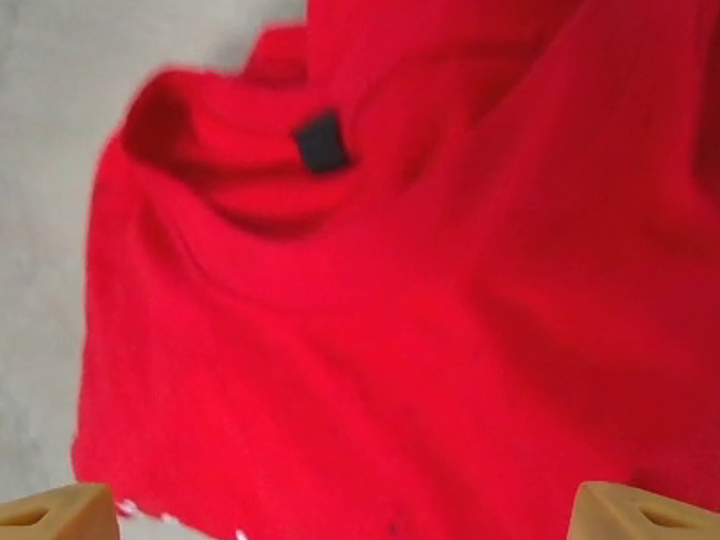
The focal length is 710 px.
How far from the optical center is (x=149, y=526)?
1.080 feet

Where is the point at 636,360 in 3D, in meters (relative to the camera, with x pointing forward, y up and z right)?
(0.153, -0.019, 0.060)

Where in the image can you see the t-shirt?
(433,322)

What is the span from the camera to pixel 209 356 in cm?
22.5

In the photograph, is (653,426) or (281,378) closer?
(653,426)

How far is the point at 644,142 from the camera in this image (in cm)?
15.9

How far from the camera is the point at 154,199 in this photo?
0.800 ft

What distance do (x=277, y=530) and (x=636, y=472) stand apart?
0.362 ft

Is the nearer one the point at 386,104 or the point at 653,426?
the point at 653,426

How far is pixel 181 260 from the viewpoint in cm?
24.1

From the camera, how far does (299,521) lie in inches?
8.09

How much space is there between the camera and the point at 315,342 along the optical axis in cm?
20.2

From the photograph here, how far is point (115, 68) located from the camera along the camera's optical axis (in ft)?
1.308

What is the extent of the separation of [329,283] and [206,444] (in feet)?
0.254

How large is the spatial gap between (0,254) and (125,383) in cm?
29.6

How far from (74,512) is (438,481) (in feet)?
0.372

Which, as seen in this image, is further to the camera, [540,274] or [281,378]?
[281,378]

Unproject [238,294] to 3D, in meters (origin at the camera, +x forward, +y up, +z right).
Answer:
(0.218, -0.007, -0.038)
